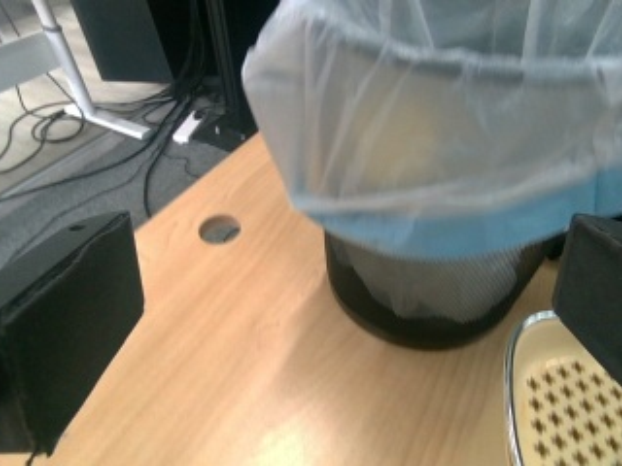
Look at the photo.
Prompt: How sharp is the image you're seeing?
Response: It's rather soft and slightly blurry, with little fine detail.

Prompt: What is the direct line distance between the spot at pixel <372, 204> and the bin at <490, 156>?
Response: 72 mm.

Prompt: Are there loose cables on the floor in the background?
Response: Yes, there are

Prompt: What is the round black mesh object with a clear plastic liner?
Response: A waste bin

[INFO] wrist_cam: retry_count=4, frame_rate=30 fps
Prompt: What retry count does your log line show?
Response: The log line shows a retry count of 4.

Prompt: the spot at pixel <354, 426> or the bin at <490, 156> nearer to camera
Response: The bin at <490, 156>.

